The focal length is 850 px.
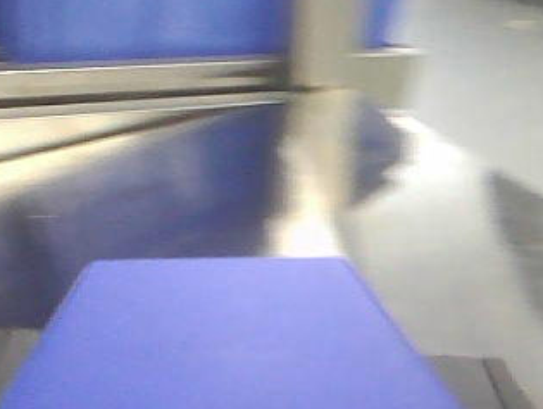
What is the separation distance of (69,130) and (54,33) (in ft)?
0.28

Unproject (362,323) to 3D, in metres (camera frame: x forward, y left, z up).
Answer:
(0.094, -0.010, -0.013)

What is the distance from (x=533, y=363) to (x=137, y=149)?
1.278 feet

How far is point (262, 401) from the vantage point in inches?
2.99

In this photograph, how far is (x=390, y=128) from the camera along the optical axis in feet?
2.62

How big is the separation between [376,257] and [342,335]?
0.49 metres

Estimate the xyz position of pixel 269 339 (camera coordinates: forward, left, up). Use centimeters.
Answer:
(9.0, 0.0, -1.4)

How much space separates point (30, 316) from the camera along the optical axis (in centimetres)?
48.1

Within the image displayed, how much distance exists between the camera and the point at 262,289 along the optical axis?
4.05 inches

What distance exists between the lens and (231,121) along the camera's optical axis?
768 mm

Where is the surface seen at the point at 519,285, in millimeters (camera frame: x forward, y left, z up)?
(552, -155, -51)

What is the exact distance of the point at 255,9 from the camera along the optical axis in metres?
0.85

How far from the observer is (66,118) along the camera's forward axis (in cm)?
72.7

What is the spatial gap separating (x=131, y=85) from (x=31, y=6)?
109mm

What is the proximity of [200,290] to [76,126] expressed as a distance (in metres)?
0.66

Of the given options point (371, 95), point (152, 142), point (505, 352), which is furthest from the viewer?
point (371, 95)

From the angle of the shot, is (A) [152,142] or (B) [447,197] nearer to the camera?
(B) [447,197]

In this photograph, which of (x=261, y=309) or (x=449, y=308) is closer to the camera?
(x=261, y=309)

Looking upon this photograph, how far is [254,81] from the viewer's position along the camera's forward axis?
790mm

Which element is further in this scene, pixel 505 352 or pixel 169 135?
pixel 169 135

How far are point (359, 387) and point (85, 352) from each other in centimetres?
2.8

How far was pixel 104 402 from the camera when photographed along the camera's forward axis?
7.5 cm

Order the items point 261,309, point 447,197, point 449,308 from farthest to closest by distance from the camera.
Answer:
point 447,197, point 449,308, point 261,309
